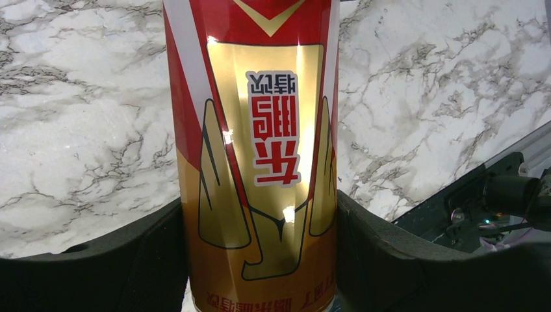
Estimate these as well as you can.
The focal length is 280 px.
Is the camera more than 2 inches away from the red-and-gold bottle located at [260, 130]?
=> Yes
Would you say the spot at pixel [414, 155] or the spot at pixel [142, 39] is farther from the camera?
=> spot at pixel [414, 155]
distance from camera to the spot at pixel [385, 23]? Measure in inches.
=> 14.6
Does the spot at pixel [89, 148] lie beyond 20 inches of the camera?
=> No
